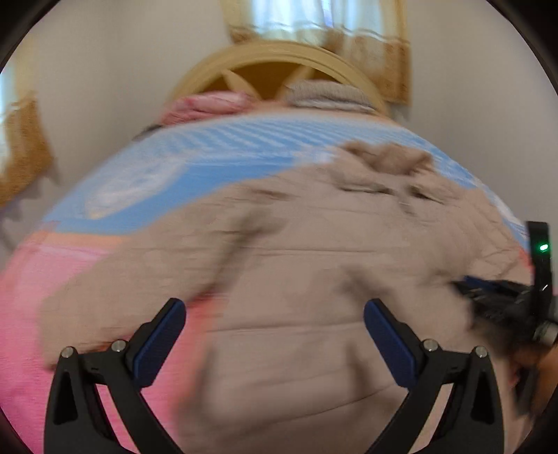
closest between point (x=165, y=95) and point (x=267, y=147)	point (x=267, y=147)
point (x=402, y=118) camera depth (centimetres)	137.2
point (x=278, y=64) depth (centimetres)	119.3
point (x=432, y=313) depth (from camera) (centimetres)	15.3
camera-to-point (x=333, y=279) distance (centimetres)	20.0
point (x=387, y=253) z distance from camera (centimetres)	22.9
